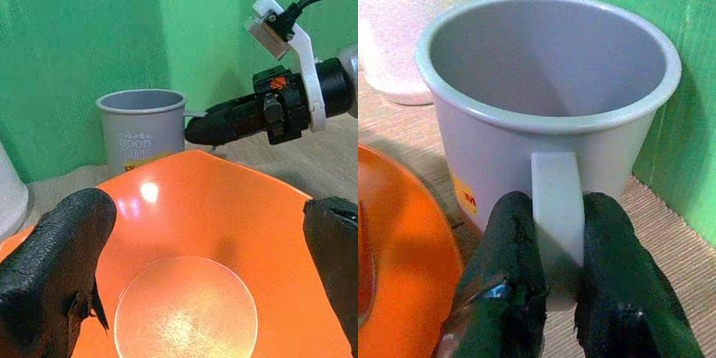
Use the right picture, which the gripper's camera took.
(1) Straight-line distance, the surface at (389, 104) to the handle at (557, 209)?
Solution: About 22.1 centimeters apart.
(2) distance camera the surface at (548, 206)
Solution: The camera is 7.6 centimeters from the surface at (548, 206).
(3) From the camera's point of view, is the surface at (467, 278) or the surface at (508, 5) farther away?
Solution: The surface at (508, 5) sits farther back.
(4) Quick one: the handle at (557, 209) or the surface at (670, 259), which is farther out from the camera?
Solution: My answer is the surface at (670, 259).
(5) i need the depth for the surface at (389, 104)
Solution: The depth is 25.3 centimeters.
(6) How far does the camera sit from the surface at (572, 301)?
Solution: 7.8 centimeters.
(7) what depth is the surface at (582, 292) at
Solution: It's about 7.1 centimeters away.
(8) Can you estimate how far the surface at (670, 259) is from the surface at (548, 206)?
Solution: Roughly 9.7 centimeters in a straight line.
